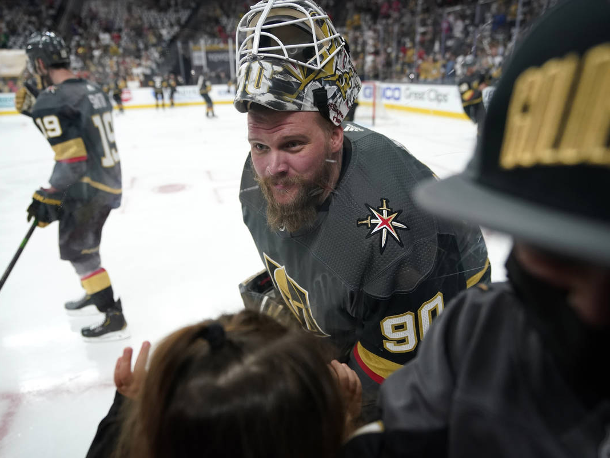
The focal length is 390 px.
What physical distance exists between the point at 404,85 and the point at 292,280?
9603mm

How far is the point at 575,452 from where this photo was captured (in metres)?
0.35

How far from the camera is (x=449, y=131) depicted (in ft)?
15.7

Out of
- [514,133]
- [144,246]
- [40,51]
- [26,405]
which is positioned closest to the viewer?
[514,133]

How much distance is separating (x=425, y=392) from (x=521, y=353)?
0.12 m

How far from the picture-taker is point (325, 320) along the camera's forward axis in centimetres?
113

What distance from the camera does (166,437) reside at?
1.74ft

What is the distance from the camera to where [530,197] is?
0.29 m

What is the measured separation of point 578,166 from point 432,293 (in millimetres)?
735

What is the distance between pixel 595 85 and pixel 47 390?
7.23 feet

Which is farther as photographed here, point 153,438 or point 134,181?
point 134,181

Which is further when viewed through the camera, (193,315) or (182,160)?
(182,160)

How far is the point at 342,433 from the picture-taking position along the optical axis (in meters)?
0.60

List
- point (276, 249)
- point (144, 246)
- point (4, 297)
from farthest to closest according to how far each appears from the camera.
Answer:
1. point (144, 246)
2. point (4, 297)
3. point (276, 249)

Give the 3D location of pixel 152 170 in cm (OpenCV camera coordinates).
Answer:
(-205, -79, 525)

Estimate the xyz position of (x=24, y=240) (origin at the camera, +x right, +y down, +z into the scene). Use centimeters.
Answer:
(-152, 6, 210)

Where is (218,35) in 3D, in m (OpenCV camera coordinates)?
(-3.92, -8.72, 17.52)

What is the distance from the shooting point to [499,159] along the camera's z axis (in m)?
0.33

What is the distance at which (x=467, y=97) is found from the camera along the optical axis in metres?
5.00

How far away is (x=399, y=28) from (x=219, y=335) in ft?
36.3

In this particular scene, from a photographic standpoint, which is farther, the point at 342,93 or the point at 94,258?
the point at 94,258

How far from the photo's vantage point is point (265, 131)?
1.03 m

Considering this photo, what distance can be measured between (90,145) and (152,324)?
1054 mm
